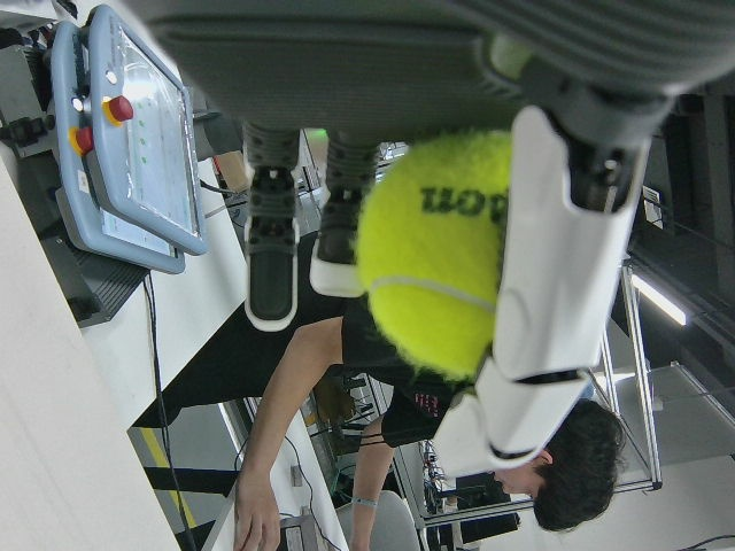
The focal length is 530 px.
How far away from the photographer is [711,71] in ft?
0.22

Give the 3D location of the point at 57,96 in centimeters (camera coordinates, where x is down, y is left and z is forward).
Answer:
(-19.9, 35.1, 59.6)

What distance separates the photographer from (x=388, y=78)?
88 millimetres

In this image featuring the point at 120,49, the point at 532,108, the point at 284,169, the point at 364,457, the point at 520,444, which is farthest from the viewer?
the point at 364,457

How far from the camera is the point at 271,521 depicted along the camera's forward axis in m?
0.92

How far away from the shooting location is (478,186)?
0.333 ft

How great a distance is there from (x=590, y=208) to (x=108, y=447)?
0.63 m

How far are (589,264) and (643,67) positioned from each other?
3.1cm

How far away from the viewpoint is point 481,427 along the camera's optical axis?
125mm

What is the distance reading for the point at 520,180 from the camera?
0.08 meters

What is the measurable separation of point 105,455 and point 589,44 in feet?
2.10

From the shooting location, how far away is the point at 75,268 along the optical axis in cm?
61.4

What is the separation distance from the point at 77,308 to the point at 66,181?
15.1cm

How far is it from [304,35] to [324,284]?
0.12 metres

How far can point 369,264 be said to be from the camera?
0.11 m

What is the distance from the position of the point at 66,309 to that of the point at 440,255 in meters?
0.57

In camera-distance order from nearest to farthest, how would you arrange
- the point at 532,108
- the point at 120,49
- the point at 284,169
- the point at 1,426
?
1. the point at 532,108
2. the point at 284,169
3. the point at 1,426
4. the point at 120,49

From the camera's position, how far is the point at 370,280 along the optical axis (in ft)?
0.38

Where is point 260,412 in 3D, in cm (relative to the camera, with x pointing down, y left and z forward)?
(26.1, 20.4, 99.1)

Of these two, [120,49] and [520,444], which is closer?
[520,444]

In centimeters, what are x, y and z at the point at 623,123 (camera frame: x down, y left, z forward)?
(-2.0, -3.4, 7.1)

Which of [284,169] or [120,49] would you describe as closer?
[284,169]

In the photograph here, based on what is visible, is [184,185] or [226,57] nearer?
[226,57]
